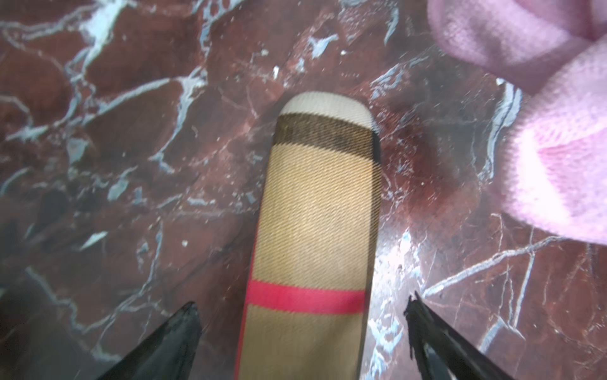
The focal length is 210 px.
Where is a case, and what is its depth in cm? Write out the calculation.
Pixel: (314, 214)
Endpoints: (256, 232), (375, 249)
Size in the image = √((375 - 256)² + (249 - 232)²) = 120 px
Physical size ≈ 5.9 cm
Depth = focal length × physical size / size in the image = 210 × 5.9 / 120 = 10.3 cm
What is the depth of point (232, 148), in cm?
13.5
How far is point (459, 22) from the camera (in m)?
0.10
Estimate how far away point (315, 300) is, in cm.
9.1
